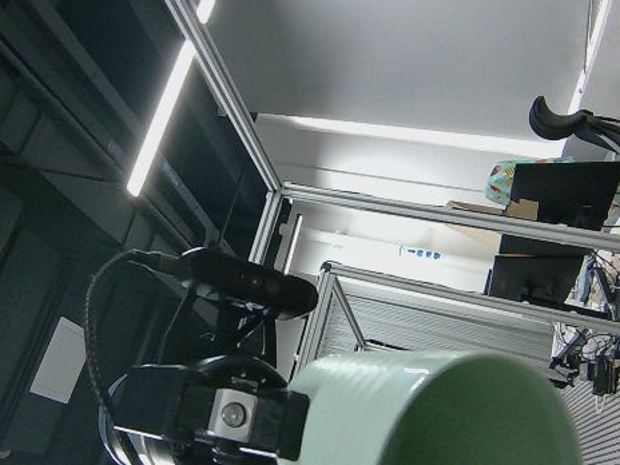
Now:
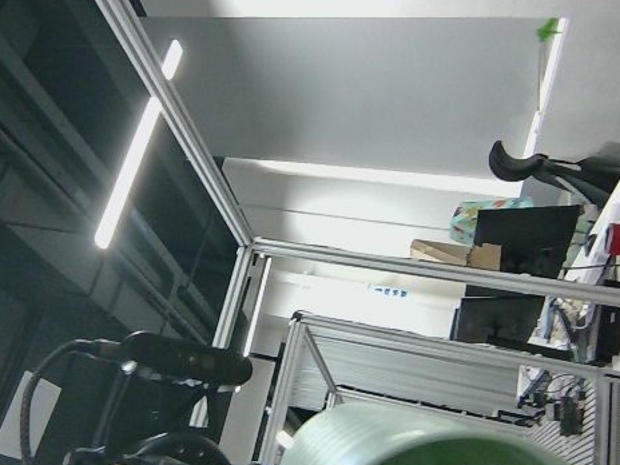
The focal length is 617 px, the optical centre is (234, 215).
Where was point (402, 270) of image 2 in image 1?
[437, 218]
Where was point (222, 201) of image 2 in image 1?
[249, 141]
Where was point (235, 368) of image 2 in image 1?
moved
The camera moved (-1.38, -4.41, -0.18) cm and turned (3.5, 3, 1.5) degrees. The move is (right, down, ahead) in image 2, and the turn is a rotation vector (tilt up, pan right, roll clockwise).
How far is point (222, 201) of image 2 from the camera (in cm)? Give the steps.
Same point in image 1: (249, 141)
Lens distortion: small
Corrected for the turn = (249, 141) rotated by (-3.5, -3, -1.5) degrees = (215, 179)
Disparity in y = 179 - 201 = -22 px
Pixels from centre = 179 - 215 = -36 px
Depth = (focal length · move down - pixels from centre · move ahead) / disparity = (617 · (-4.41) - (-36) · (-0.18)) / (-22) = (-2720.97 - 6.48) / (-22) = -2727.45 / (-22) = 124.0 cm
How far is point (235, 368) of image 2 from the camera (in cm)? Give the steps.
Same point in image 1: it moved, so can't triangulate
Depth by eye ≈ 37.4 cm
